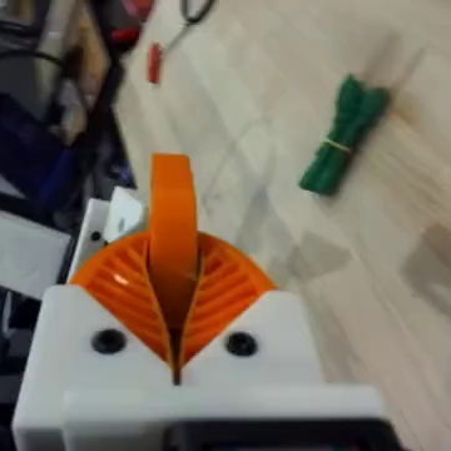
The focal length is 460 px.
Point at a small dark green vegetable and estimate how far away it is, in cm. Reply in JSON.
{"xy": [341, 133], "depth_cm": 37.1}
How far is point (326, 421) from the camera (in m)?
0.108
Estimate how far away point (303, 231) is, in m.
0.414
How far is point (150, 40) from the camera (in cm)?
84.3
